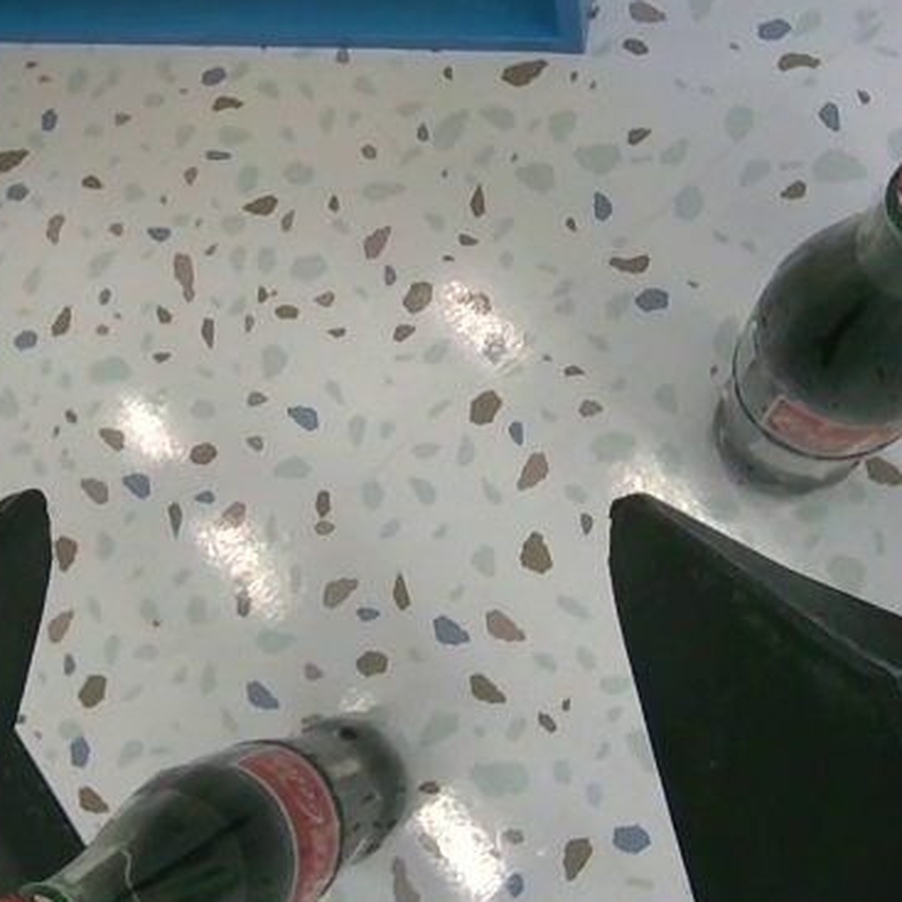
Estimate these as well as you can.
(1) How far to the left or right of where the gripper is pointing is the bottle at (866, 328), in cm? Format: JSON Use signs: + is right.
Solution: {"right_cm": 14.0}
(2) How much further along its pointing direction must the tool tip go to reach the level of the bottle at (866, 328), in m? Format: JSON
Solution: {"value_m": 0.093}
